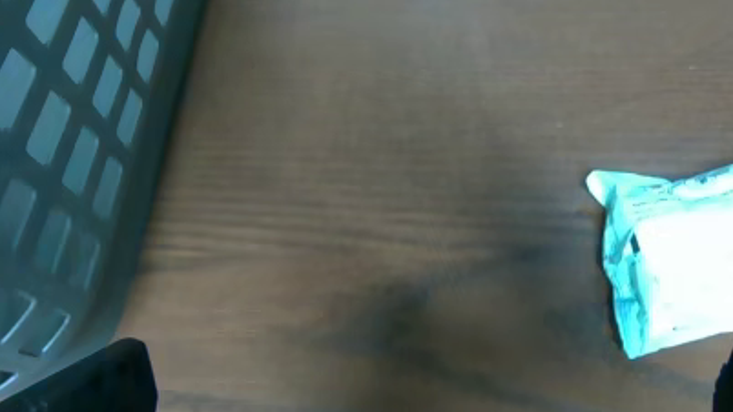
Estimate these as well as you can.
If I'm looking through this camera, how far away is the point at (247,296)? In centimeters, please. Number only.

28.7

Tell me: the point at (659,146) or the point at (175,75), which is nearer the camera?

point at (659,146)

distance camera the point at (722,108)
In centimeters, please. Number only.

27.5

the point at (491,95) further than 20 cm from cam
True or false?

True.

